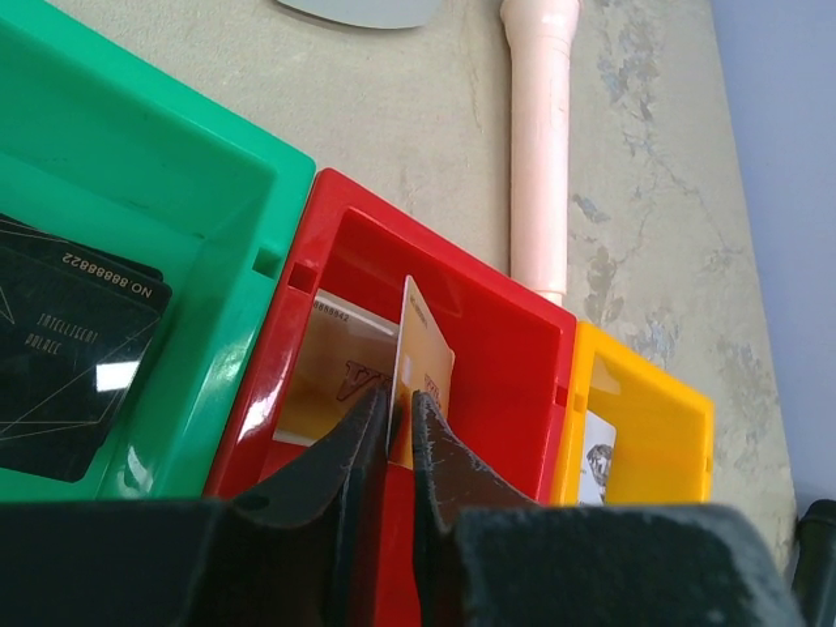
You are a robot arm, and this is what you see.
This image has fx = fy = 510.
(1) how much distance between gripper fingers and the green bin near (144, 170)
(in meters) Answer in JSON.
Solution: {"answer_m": 0.10}
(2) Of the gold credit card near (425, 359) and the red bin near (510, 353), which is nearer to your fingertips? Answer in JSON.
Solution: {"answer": "gold credit card"}
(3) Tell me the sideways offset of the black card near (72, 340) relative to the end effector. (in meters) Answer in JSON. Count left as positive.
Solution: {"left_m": 0.09}
